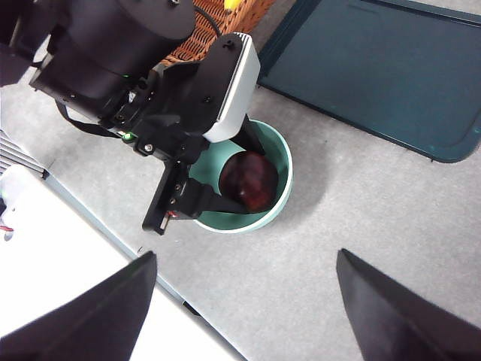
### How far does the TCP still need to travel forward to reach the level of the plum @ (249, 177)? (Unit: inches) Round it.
8 inches

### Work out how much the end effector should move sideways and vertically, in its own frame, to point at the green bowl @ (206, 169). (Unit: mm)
44 millimetres to the left and 50 millimetres down

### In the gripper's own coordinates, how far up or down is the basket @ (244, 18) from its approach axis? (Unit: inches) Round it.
4 inches up

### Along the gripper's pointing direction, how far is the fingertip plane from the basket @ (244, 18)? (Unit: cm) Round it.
36 centimetres

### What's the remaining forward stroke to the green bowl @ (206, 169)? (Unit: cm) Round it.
24 centimetres

